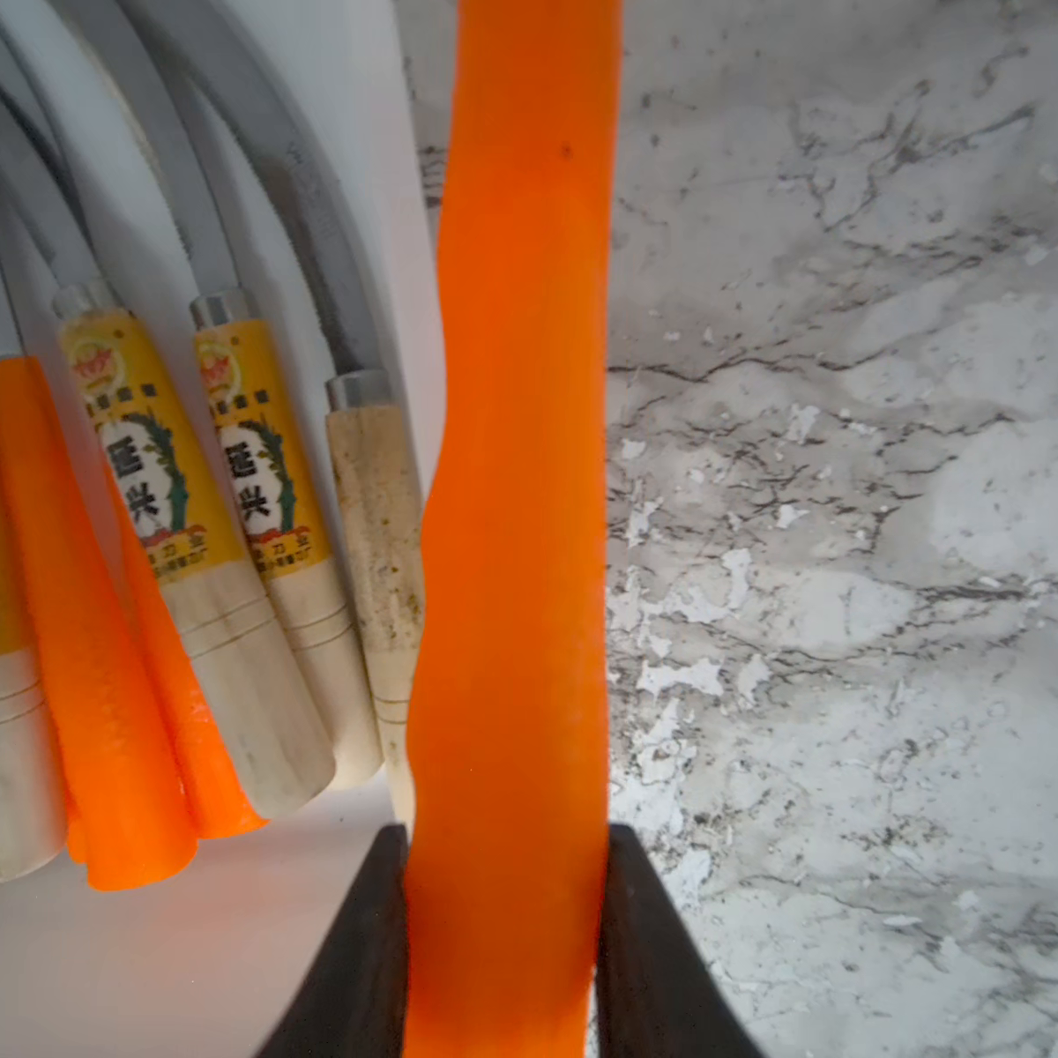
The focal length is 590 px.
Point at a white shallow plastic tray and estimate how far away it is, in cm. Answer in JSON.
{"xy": [29, 967], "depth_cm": 18.4}
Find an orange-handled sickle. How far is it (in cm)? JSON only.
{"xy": [117, 758], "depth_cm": 17.0}
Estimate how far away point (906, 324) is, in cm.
16.5
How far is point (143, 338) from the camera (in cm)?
15.3
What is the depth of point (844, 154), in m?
0.156
